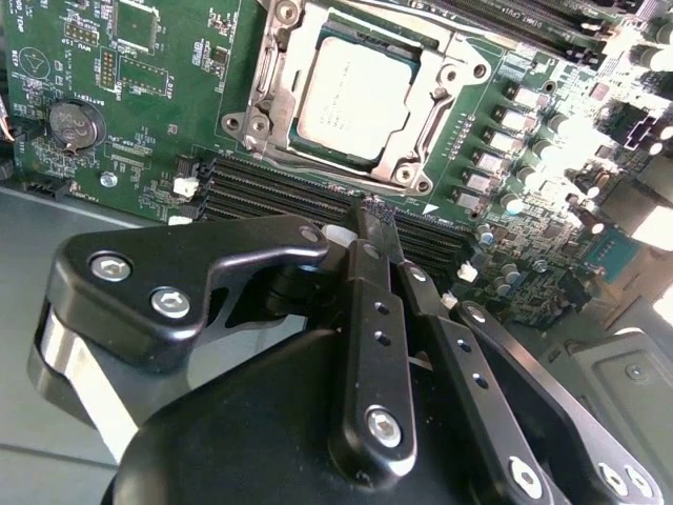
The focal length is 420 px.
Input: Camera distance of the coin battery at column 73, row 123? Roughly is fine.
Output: ~18 centimetres
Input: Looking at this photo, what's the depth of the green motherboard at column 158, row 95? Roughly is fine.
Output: ~18 centimetres
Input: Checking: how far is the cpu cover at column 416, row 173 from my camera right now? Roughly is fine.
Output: ~19 centimetres
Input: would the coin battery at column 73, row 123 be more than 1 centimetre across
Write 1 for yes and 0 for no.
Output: 1
